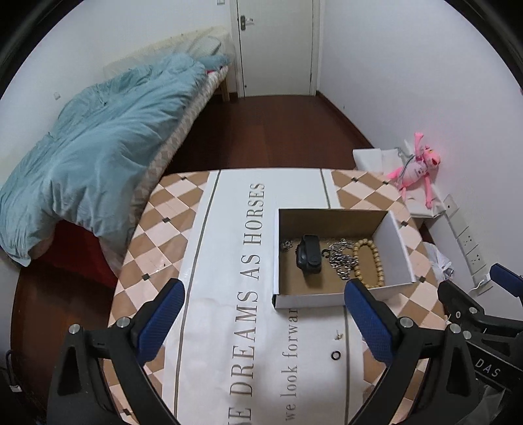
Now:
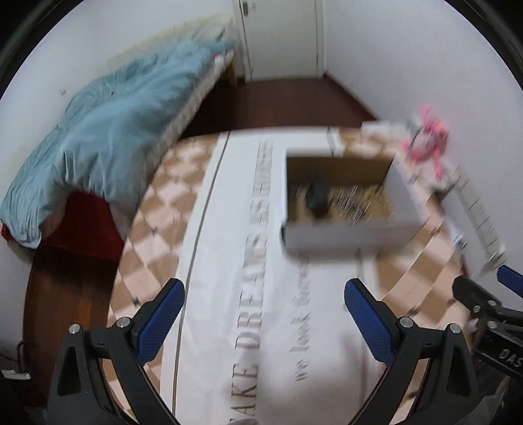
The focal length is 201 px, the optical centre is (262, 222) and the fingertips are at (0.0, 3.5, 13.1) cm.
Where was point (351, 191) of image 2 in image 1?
[342, 243]
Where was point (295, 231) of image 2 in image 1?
[286, 299]
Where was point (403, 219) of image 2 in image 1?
[393, 277]
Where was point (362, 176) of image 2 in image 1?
[354, 227]
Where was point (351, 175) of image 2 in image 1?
[343, 226]
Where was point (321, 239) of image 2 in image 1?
[310, 302]
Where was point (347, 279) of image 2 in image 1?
[334, 336]
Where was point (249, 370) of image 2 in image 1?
[243, 412]
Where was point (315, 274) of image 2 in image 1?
[304, 329]
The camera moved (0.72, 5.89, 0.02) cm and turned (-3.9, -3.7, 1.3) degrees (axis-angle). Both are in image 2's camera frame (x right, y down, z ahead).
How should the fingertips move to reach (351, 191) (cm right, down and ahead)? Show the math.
In image 1: (342, 243)
Lens distortion: too large to triangulate
Depth ≈ 30.2 cm
Right of the camera ≈ 14.6 cm
Down from the camera ≈ -5.1 cm
From the fingertips = (right, down, depth) − fingertips = (14.6, -5.1, 30.2) − (0.0, 3.5, 13.1) = (14.6, -8.6, 17.1) cm
Is that point where the fingertips would close? no
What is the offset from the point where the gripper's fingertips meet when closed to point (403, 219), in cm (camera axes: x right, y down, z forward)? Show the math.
In image 1: (393, 277)
Lens distortion: too large to triangulate
Depth ≈ 23.3 cm
Right of the camera ≈ 20.0 cm
Down from the camera ≈ -0.4 cm
From the fingertips = (right, down, depth) − fingertips = (20.0, -0.4, 23.3) − (0.0, 3.5, 13.1) = (20.0, -3.9, 10.2) cm
Is that point where the fingertips would close? no
